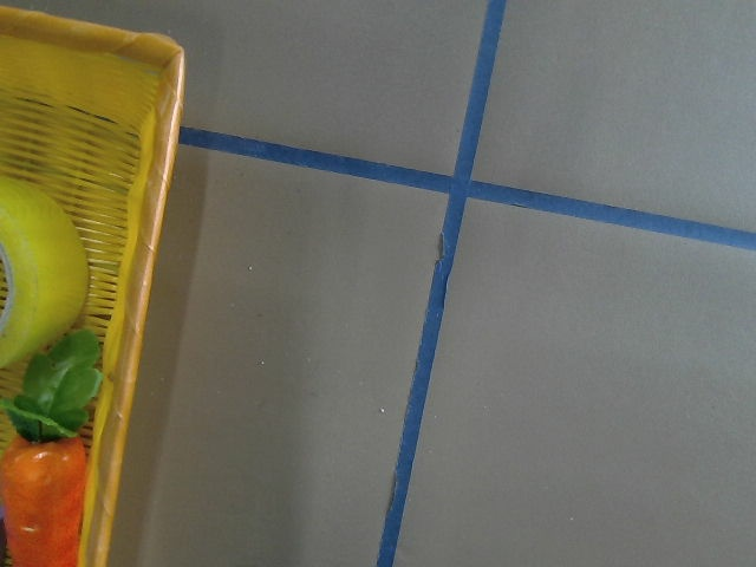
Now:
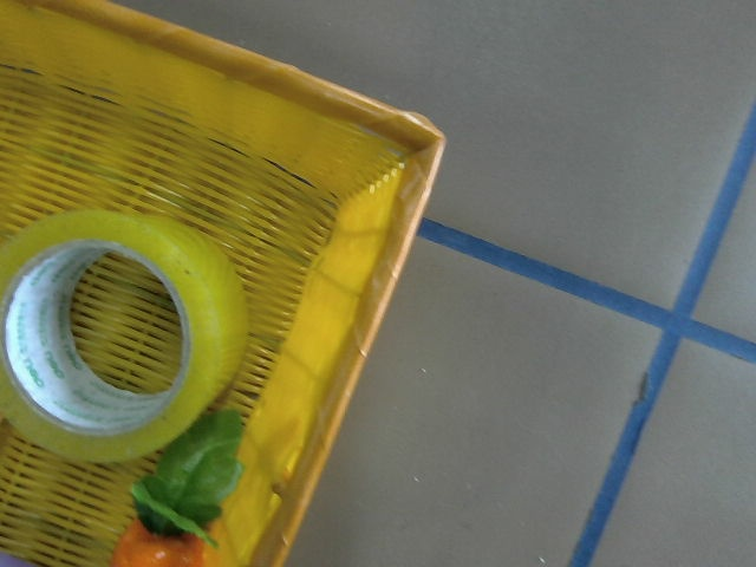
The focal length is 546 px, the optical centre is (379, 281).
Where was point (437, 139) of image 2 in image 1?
[177, 52]
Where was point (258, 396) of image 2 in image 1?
[110, 316]
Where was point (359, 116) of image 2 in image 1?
[106, 45]
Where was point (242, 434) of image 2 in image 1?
[100, 350]
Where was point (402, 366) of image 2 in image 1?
[231, 268]
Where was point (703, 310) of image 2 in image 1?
[479, 170]
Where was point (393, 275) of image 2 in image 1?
[163, 177]
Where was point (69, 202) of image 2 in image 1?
out of view
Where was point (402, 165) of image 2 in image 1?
[157, 83]
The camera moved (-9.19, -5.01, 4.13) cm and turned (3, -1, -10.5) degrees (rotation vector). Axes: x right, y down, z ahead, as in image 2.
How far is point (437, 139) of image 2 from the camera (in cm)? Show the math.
Same point in image 1: (177, 52)
Lens distortion: small
With the camera's turn undone = (177, 52) rotated by (-3, 1, 10.5) degrees = (233, 55)
Disparity in x = 233 - 437 = -204 px
Pixels from centre = 233 - 379 = -146 px
Depth = (focal length * move right - pixels from centre * move ahead) / disparity = (546 * (-9.19) - (-146) * 4.13) / (-204) = (-5017.74 - (-602.98)) / (-204) = -4414.76 / (-204) = 21.6 cm
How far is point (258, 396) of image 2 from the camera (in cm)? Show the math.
Same point in image 1: (110, 316)
Lens distortion: small
With the camera's turn undone = (110, 316) rotated by (-3, 1, 10.5) degrees = (117, 296)
Disparity in x = 117 - 258 = -141 px
Pixels from centre = 117 - 379 = -262 px
Depth = (focal length * move right - pixels from centre * move ahead) / disparity = (546 * (-9.19) - (-262) * 4.13) / (-141) = (-5017.74 - (-1082.06)) / (-141) = -3935.68 / (-141) = 27.9 cm
